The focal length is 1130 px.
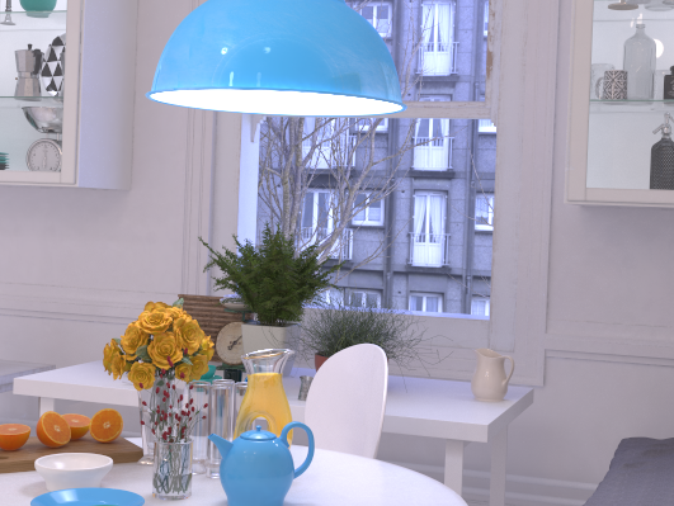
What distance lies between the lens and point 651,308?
389cm

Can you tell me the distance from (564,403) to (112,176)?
76.0 inches

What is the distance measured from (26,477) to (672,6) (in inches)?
93.8

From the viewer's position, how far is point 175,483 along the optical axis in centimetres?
212

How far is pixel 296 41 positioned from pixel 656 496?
1532 millimetres

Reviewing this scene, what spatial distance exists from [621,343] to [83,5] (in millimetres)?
2308

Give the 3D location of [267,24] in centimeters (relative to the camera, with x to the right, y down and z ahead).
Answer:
(-14, -45, 222)

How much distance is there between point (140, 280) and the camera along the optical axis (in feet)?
14.9

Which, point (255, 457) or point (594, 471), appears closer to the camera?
point (255, 457)

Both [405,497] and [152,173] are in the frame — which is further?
[152,173]

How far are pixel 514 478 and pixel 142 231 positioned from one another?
1.76 m

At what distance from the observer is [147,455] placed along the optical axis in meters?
2.40

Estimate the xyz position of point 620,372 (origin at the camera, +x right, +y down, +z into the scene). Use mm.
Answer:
(990, 417, 3930)

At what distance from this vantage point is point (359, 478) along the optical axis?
234cm

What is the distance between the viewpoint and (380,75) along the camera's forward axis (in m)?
2.30

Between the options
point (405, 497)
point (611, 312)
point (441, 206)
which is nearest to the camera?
point (405, 497)

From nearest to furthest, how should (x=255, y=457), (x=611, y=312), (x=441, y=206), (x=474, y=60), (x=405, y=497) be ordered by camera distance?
(x=255, y=457) → (x=405, y=497) → (x=611, y=312) → (x=474, y=60) → (x=441, y=206)

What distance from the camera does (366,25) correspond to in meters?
2.34

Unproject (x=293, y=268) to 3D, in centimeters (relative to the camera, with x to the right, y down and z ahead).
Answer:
(-14, 5, 371)

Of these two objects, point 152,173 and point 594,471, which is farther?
point 152,173

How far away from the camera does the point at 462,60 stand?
4243 millimetres

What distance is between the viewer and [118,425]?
2.49 meters

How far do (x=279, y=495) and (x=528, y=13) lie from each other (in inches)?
97.0
